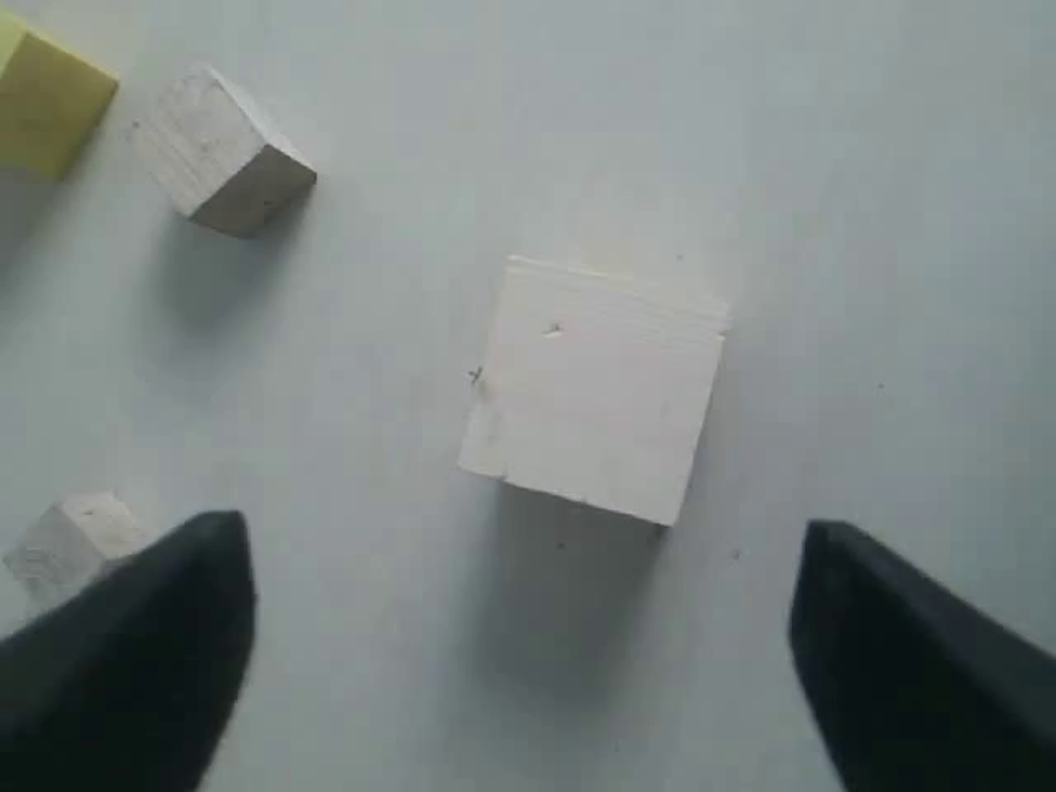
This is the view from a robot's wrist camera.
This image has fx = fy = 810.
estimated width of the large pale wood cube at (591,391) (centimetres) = 7.8
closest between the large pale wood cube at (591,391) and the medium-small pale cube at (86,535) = large pale wood cube
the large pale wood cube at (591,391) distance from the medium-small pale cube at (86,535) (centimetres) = 24.1
